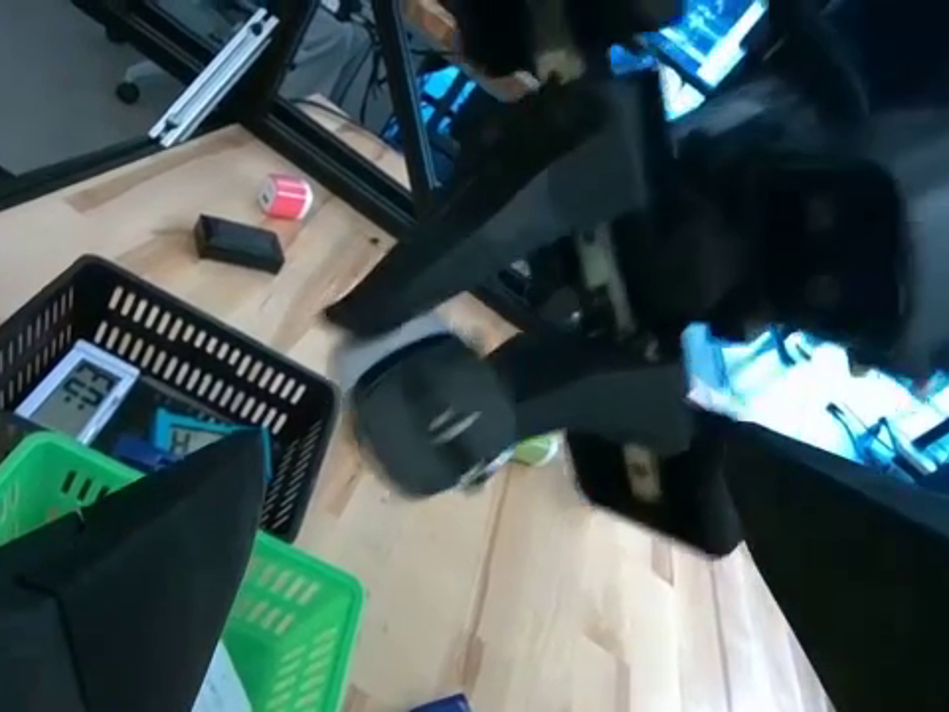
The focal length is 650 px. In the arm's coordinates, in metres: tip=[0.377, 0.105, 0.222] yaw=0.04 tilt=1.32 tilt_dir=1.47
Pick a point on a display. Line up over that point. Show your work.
Display: pixel (72, 402)
Spot straight below the gripper: below the image
Error right in the image ≈ -0.106 m
Error up in the image ≈ 0.160 m
Image right, in the arm's axes = (cos(yaw), sin(yaw)) = (cos(0.04), sin(0.04)) = (0.999, 0.040)
Image up, in the arm's axes = (-sin(yaw), cos(yaw)) = (-0.040, 0.999)
Move = error right * image right + error up * image up = -0.106 * (0.999, 0.040) + 0.160 * (-0.040, 0.999) = (-0.112, 0.156) m
Goal = tip + move = (0.377, 0.105) + (-0.112, 0.156) = (0.265, 0.261) m
Distance to move = sqrt((-0.112)^2 + 0.156^2) = 0.192 m
Lined up before the move (within 0.02 m)? 0.192 >= 0.02, so no
